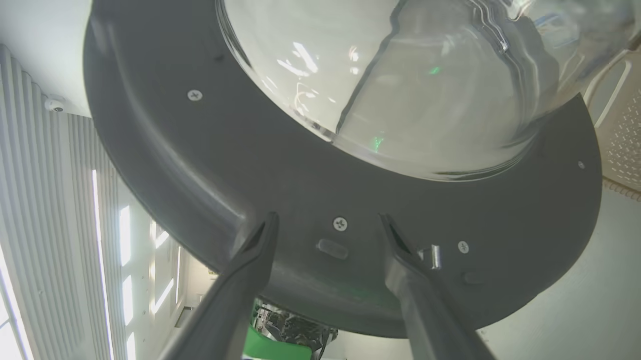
1. Between point (217, 185) and point (194, 220), how far is it, in inches? Leave out the unit.
0.6
2. How much distance separates the camera from point (287, 212), in inches? Leave out the unit.
3.8
3. Give an estimate of the distance between point (188, 130) and point (287, 212). Report lengths in inches. Leave out the unit.
2.0
